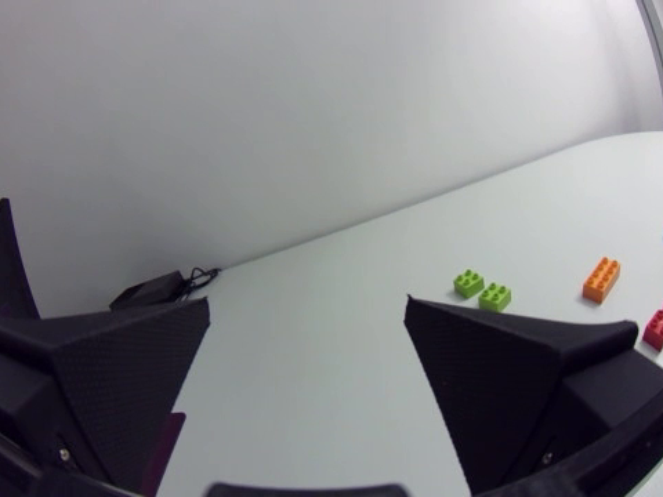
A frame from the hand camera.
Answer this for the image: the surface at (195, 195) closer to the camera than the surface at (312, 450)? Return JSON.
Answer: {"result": false}
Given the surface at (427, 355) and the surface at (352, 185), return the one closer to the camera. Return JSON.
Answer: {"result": "surface at (427, 355)"}
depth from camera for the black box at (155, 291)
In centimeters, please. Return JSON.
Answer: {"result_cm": 74.2}
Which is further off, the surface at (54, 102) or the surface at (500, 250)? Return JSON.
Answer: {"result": "surface at (54, 102)"}
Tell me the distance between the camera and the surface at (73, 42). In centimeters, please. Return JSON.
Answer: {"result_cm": 55.5}
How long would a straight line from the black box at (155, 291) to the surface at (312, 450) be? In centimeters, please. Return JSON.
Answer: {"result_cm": 66.1}
